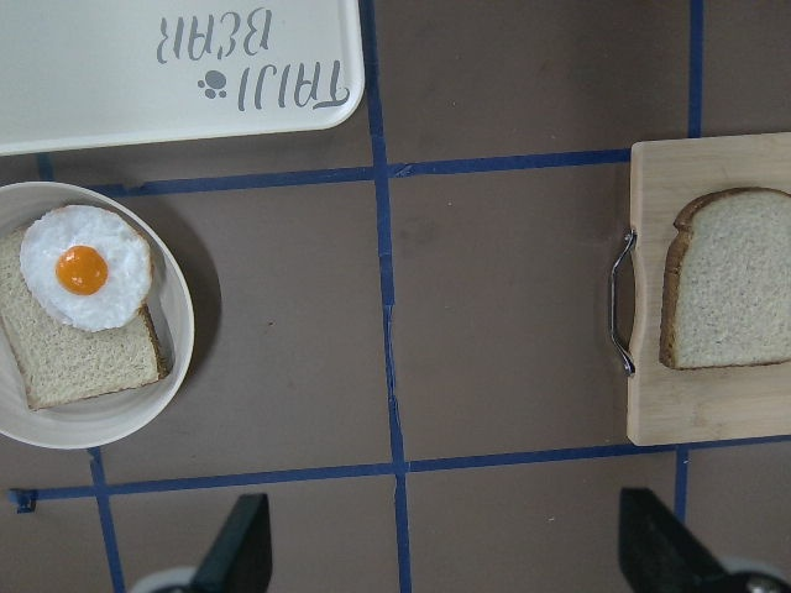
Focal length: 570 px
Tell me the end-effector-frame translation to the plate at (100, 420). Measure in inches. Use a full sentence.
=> In the gripper frame, the offset from the fingertips to the plate at (100, 420) is 9.5 inches left, 2.7 inches down and 10.7 inches forward.
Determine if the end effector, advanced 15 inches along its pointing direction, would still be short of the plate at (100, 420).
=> no
